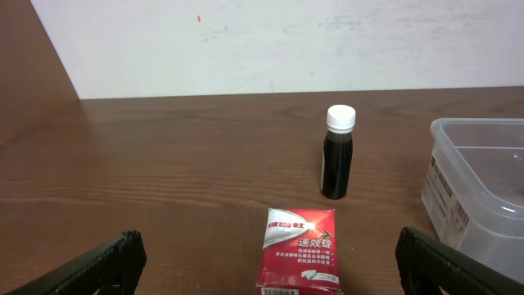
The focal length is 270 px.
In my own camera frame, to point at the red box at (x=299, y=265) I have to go down.
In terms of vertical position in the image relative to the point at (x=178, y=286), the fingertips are further up.
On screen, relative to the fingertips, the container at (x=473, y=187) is higher.
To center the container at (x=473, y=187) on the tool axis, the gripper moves 158 mm right and 41 mm down.
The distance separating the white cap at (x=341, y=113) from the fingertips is 214 mm.
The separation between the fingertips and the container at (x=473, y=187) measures 188 mm.
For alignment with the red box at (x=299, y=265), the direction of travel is right.
